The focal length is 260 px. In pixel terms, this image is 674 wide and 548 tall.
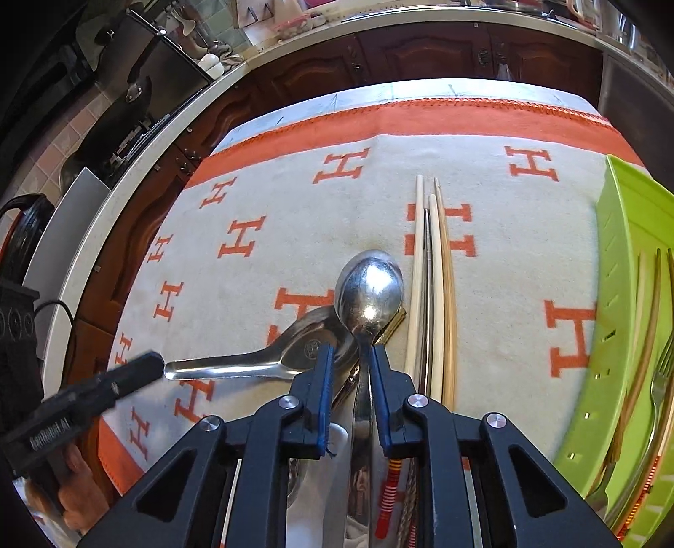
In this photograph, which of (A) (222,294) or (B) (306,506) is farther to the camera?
(A) (222,294)

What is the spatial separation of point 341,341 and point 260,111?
2.774 feet

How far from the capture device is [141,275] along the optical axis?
0.916ft

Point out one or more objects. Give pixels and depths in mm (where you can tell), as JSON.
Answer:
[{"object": "lime-green tray", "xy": [610, 261]}, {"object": "steel soup spoon", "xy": [235, 366], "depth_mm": 144}, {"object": "fork", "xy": [661, 379]}]

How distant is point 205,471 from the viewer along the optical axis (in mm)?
45

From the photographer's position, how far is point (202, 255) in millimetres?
235

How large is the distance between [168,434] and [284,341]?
149mm

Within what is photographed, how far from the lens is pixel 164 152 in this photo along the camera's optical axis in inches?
15.21

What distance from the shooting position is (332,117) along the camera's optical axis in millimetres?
280

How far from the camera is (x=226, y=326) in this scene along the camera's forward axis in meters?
0.183

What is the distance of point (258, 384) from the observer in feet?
0.503

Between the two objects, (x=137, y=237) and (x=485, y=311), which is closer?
(x=485, y=311)

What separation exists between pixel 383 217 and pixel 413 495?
0.575ft

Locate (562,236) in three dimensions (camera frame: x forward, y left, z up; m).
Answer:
(0.128, -0.145, 0.036)

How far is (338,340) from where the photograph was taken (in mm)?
142

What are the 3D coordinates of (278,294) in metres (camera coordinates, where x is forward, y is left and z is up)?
(0.179, 0.049, -0.003)

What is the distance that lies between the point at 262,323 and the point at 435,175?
0.173 meters

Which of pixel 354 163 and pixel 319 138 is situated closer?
pixel 354 163
